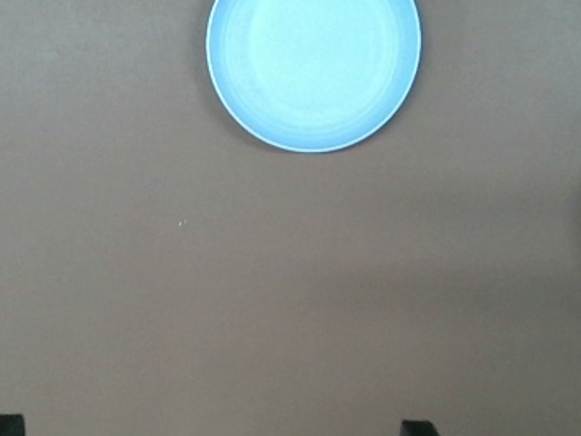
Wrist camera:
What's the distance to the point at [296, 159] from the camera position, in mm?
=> Approximately 633 mm.
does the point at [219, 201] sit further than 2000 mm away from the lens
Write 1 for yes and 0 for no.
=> 0
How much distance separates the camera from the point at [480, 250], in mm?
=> Approximately 656 mm.
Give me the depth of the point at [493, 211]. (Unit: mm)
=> Approximately 649 mm.
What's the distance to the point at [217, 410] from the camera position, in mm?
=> Approximately 680 mm.
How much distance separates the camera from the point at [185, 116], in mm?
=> Approximately 621 mm.
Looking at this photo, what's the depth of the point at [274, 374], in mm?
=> Approximately 674 mm.
